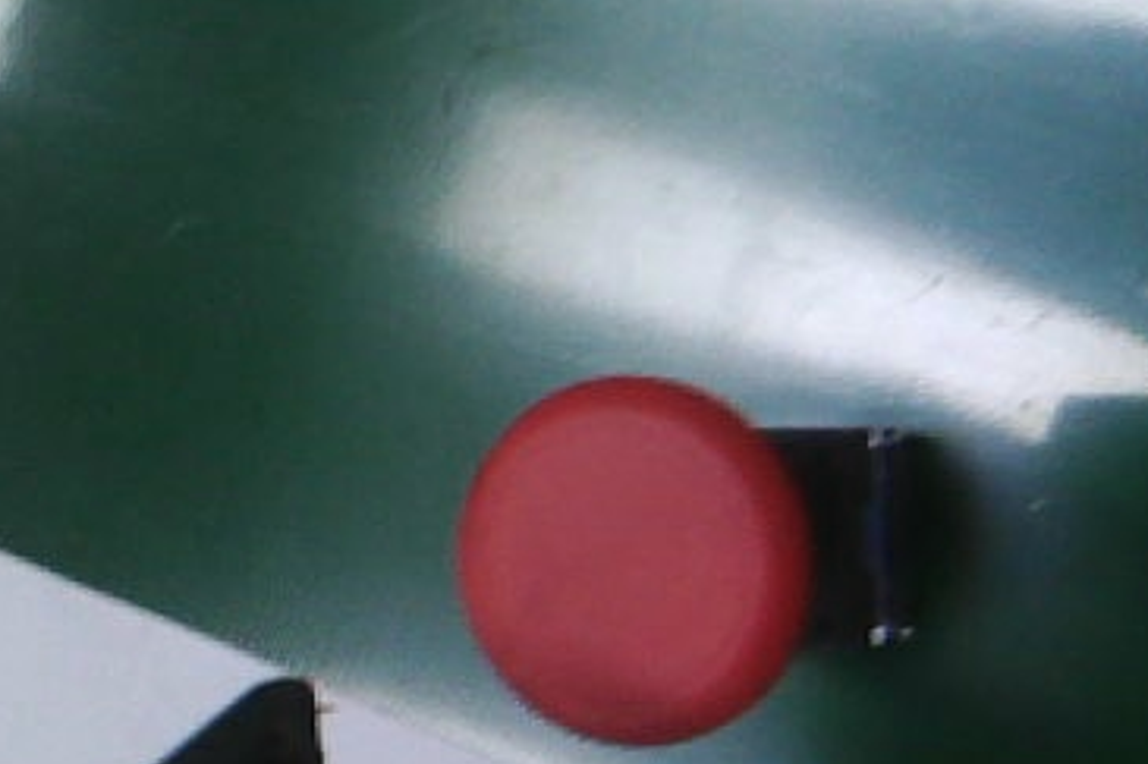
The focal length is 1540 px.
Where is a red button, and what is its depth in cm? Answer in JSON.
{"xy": [636, 554], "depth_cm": 13.9}
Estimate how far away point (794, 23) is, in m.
0.231
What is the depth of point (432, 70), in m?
0.246
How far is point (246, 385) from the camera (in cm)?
25.1
